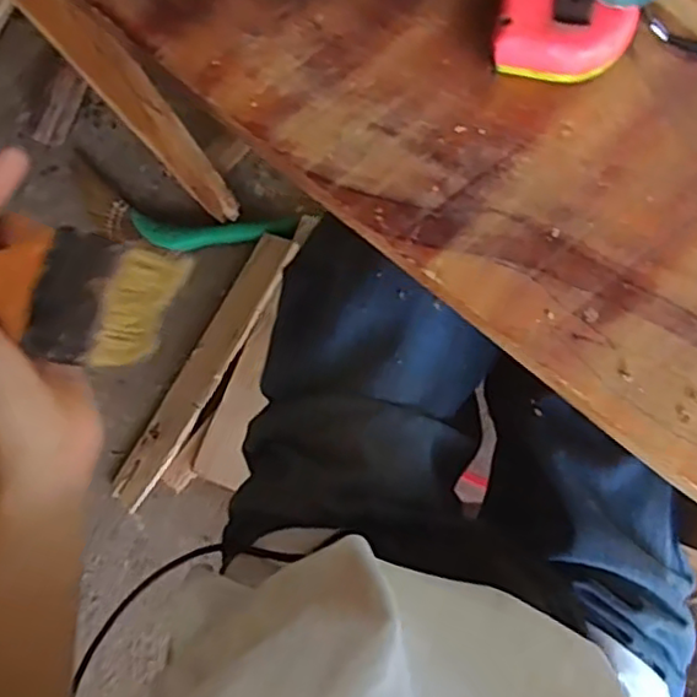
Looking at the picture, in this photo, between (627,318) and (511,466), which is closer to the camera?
(627,318)

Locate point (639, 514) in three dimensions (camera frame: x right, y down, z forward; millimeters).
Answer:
(204, 116, 493)

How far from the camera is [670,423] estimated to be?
329mm

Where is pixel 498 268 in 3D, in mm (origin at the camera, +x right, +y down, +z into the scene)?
(74, -40, 348)

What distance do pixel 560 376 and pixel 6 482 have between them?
242mm

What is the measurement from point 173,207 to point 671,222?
1.058m

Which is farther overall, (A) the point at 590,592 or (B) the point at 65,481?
(A) the point at 590,592

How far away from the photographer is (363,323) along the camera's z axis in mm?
548

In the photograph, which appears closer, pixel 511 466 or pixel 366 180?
pixel 366 180

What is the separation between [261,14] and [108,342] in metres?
0.184

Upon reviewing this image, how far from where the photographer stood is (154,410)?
1249mm

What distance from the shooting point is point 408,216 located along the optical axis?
13.95 inches

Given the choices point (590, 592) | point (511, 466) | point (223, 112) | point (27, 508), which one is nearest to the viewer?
point (27, 508)

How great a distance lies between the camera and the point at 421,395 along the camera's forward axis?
1.798 feet

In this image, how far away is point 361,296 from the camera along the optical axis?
554 mm

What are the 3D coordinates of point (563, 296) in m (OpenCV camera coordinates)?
(0.105, -0.026, 0.343)

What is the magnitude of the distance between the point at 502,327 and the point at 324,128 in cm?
13.3

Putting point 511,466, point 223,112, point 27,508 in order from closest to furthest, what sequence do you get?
1. point 27,508
2. point 223,112
3. point 511,466

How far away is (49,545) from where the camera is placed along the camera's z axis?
0.346m

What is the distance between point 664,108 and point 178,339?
1.025 metres

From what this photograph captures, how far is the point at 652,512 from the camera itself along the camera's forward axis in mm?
492

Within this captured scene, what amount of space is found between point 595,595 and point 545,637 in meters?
0.109

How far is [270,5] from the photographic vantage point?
37.6 cm
